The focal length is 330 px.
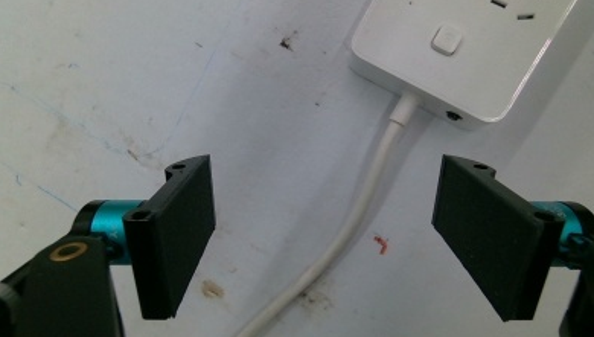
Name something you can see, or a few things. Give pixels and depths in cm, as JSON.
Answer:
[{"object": "strip", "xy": [466, 43], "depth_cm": 16.4}]

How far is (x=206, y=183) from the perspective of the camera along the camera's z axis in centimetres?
11.5

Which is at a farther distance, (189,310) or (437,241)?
(189,310)

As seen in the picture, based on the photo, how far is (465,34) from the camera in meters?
0.164

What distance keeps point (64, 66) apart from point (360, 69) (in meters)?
0.206

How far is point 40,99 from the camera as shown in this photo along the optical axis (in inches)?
9.30

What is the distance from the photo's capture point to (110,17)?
22.7cm

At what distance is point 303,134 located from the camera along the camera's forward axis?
207 mm

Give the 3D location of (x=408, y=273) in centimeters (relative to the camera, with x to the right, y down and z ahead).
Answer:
(6.7, 6.3, 19.7)

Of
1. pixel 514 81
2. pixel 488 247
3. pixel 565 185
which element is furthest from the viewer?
pixel 565 185

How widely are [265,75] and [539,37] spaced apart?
0.146m

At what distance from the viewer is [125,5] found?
0.741ft

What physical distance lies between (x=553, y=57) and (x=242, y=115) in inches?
7.16

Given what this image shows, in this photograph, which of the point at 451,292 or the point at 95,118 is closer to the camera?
the point at 451,292

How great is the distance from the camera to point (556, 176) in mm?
184

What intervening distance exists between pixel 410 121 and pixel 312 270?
0.351 feet

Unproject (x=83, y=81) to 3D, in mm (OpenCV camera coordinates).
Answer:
(-150, -61, 231)

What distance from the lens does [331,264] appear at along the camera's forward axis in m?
0.204
